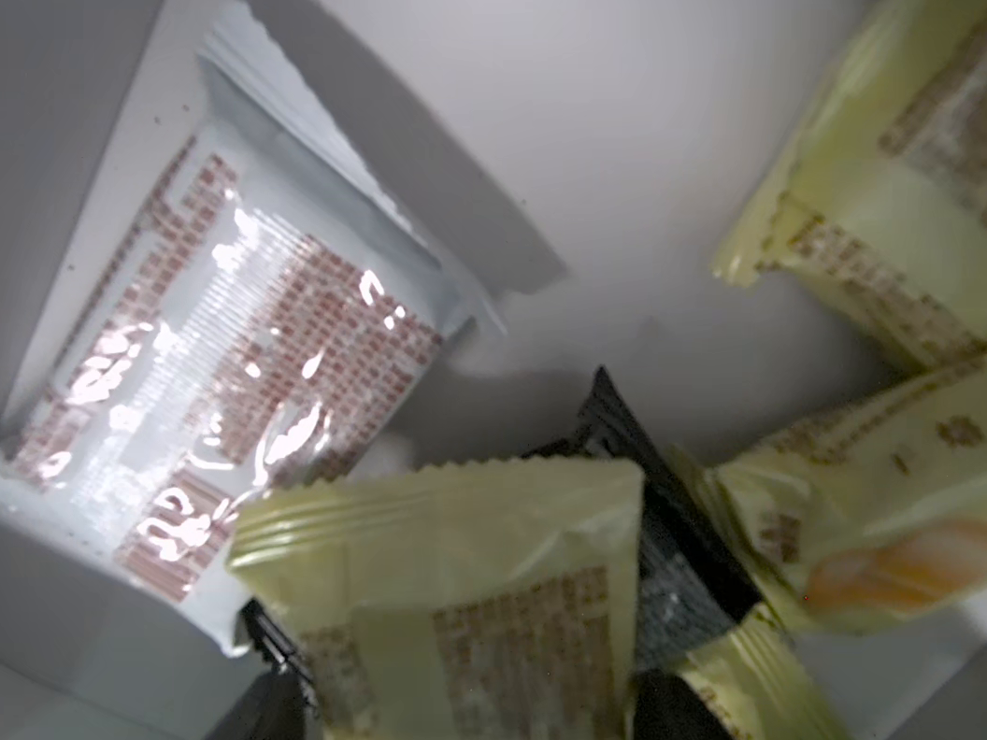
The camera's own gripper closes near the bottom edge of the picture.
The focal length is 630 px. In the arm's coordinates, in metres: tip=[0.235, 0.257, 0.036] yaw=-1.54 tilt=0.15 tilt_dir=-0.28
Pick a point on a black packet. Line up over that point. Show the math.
Black packet: at (699, 596)
Going straight down, the gripper lands at: (479, 707)
Error right in the image ≈ 0.034 m
Error up in the image ≈ 0.014 m
Image right, in the arm's axes = (cos(yaw), sin(yaw)) = (cos(-1.54), sin(-1.54)) = (0.031, -1.000)
Image up, in the arm's axes = (-sin(yaw), cos(yaw)) = (1.000, 0.031)
Move = error right · image right + error up · image up = 0.034 · (0.031, -1.000) + 0.014 · (1.000, 0.031) = (0.015, -0.034) m
New position = tip + move = (0.235, 0.257) + (0.015, -0.034) = (0.250, 0.223) m
Distance to move = √(0.015² + (-0.034)²) = 0.037 m
Lined up to begin with (within 0.02 m)? 0.037 ≥ 0.02, so no
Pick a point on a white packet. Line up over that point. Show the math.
White packet: at (269, 320)
Going straight down, the gripper lands at: (479, 707)
Error right in the image ≈ -0.027 m
Error up in the image ≈ 0.055 m
Image right, in the arm's axes = (cos(yaw), sin(yaw)) = (cos(-1.54), sin(-1.54)) = (0.031, -1.000)
Image up, in the arm's axes = (-sin(yaw), cos(yaw)) = (1.000, 0.031)
Move = error right · image right + error up · image up = -0.027 · (0.031, -1.000) + 0.055 · (1.000, 0.031) = (0.054, 0.029) m
New position = tip + move = (0.235, 0.257) + (0.054, 0.029) = (0.289, 0.286) m
Distance to move = √(0.054² + 0.029²) = 0.061 m
Lined up to begin with (within 0.02 m)? 0.061 ≥ 0.02, so no
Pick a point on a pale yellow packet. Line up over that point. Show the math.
Pale yellow packet: at (431, 643)
Going straight down, the gripper lands at: (479, 707)
Error right in the image ≈ -0.006 m
Error up in the image ≈ 0.021 m
Image right, in the arm's axes = (cos(yaw), sin(yaw)) = (cos(-1.54), sin(-1.54)) = (0.031, -1.000)
Image up, in the arm's axes = (-sin(yaw), cos(yaw)) = (1.000, 0.031)
Move = error right · image right + error up · image up = -0.006 · (0.031, -1.000) + 0.021 · (1.000, 0.031) = (0.021, 0.007) m
New position = tip + move = (0.235, 0.257) + (0.021, 0.007) = (0.256, 0.264) m
Distance to move = √(0.021² + 0.007²) = 0.022 m
Lined up to begin with (within 0.02 m)? 0.022 ≥ 0.02, so no
